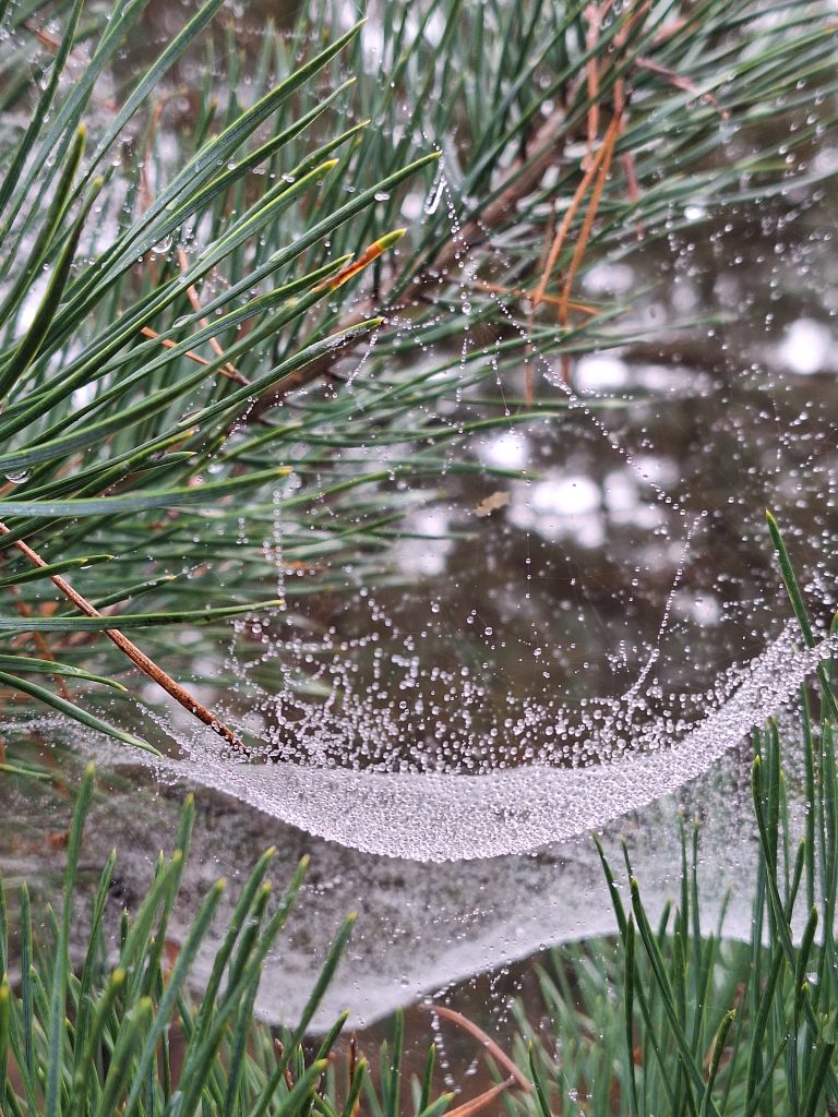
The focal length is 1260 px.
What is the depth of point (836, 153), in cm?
24.9
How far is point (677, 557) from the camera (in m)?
0.224
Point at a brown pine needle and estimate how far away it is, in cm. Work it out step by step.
Location: (587, 231)
Opposite edges: (562, 376), (615, 115)
Apparent size = sqrt((615 - 562)^2 + (376 - 115)^2) = 266 px
Real size ≈ 4.8 cm
Depth = focal length * real size / apparent size = 1260 * 4.8 / 266 = 22.7 cm
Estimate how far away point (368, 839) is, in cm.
22.8
